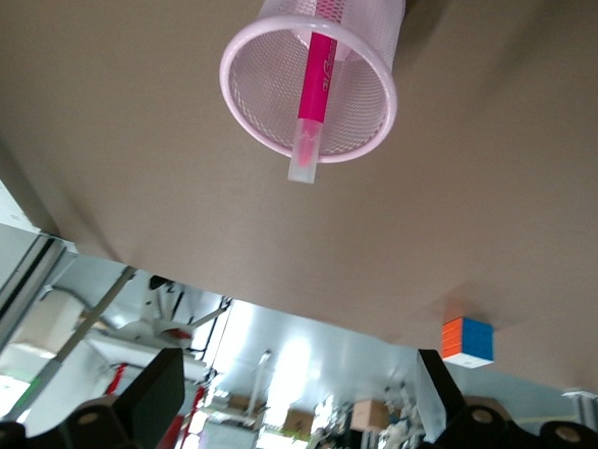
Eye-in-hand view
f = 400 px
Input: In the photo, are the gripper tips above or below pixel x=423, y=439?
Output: above
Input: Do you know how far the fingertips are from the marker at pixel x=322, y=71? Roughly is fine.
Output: 14 cm
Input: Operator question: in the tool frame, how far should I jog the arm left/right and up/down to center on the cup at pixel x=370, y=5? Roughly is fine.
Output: right 3 cm, then up 15 cm
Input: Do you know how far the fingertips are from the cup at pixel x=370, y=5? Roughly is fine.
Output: 16 cm
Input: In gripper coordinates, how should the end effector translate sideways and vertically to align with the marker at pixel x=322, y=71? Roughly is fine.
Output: right 1 cm, then up 13 cm
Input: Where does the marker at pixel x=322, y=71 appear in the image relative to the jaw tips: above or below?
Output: above
